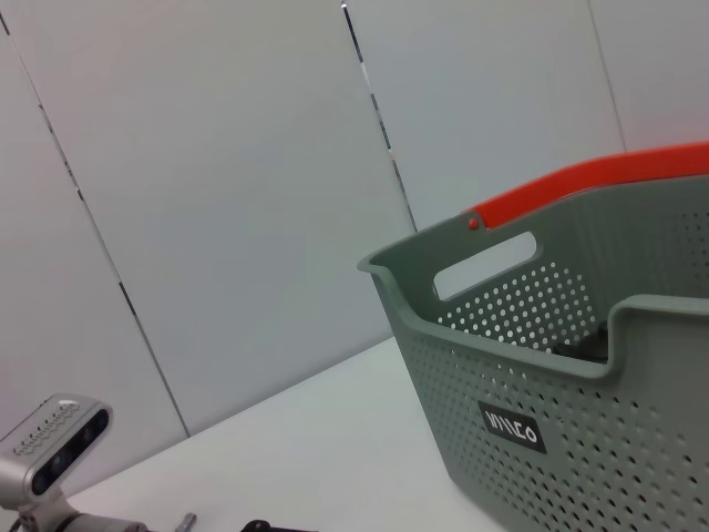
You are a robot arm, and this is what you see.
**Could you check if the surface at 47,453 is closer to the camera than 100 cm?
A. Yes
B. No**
A. Yes

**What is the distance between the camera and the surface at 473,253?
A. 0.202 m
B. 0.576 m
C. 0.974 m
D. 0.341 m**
B. 0.576 m

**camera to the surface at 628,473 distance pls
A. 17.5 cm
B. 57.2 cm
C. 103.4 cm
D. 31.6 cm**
D. 31.6 cm

